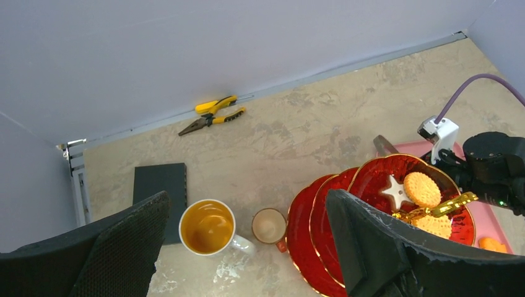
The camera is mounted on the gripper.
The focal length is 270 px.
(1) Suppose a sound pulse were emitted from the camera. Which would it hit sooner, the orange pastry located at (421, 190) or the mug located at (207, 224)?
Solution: the orange pastry
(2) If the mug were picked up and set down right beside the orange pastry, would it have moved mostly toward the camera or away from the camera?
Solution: toward the camera
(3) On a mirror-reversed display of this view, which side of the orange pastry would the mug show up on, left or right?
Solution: right
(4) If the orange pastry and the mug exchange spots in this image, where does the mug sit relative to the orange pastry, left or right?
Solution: right
